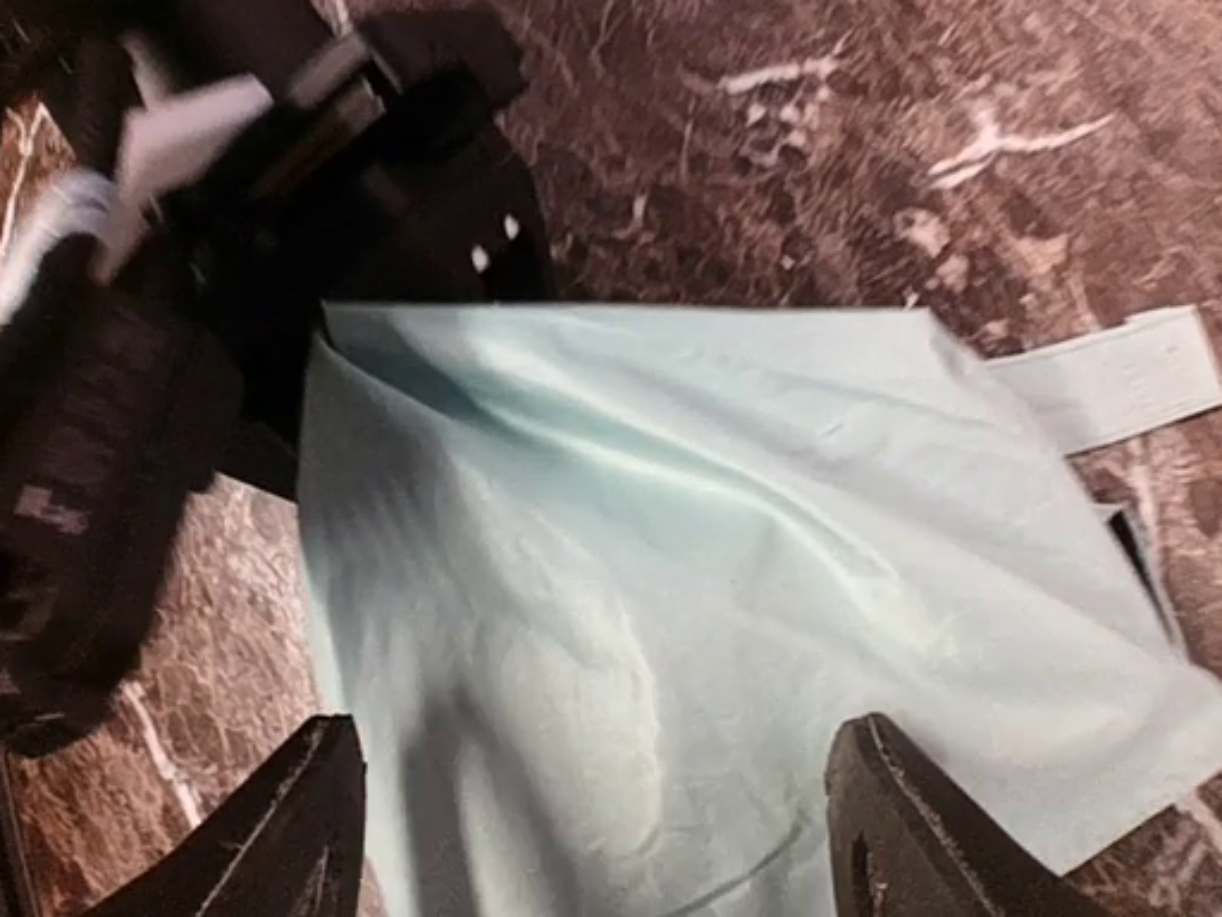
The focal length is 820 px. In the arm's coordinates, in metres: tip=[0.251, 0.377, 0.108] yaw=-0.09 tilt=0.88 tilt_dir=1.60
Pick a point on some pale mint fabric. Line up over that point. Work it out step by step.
Pale mint fabric: at (688, 607)
Spot straight below the gripper: (634, 740)
Gap right in the picture ≈ 0.010 m
Gap up in the picture ≈ 0.024 m
Picture right, in the arm's axes = (cos(yaw), sin(yaw)) = (cos(-0.09), sin(-0.09)) = (0.996, -0.090)
Picture up, in the arm's axes = (-sin(yaw), cos(yaw)) = (0.090, 0.996)
Move = gap right · picture right + gap up · picture up = 0.010 · (0.996, -0.090) + 0.024 · (0.090, 0.996) = (0.012, 0.023) m
Target = tip + move = (0.251, 0.377) + (0.012, 0.023) = (0.263, 0.400) m
Distance to move = √(0.012² + 0.023²) = 0.026 m
Lined up before the move (within 0.02 m)? 0.026 ≥ 0.02, so no
